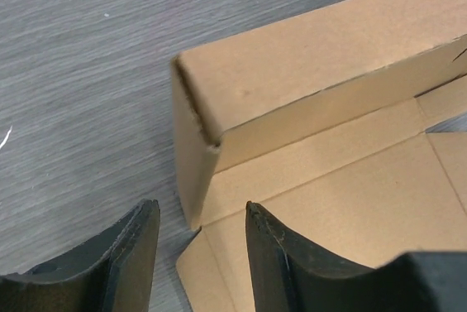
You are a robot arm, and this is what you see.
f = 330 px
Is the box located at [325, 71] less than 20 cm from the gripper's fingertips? yes
